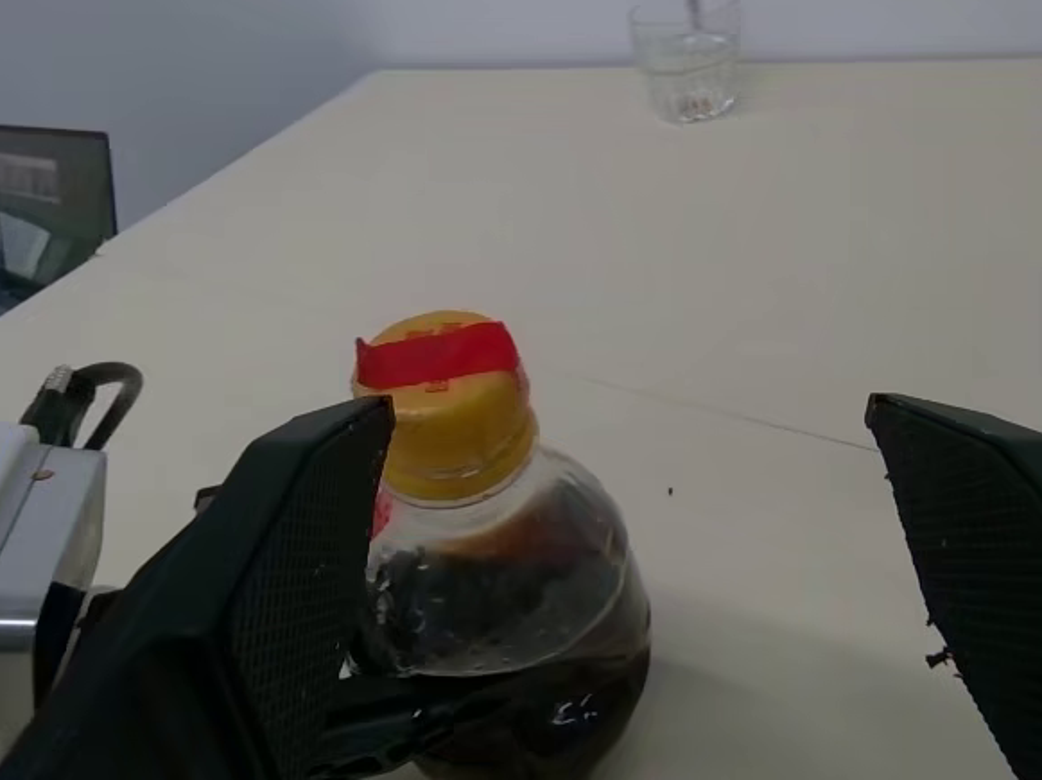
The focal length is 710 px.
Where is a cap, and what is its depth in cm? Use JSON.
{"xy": [451, 372], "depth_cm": 12.0}
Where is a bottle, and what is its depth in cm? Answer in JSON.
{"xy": [503, 569], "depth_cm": 14.7}
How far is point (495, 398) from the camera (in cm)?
12.1
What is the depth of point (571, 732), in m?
0.179
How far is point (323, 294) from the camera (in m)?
0.473
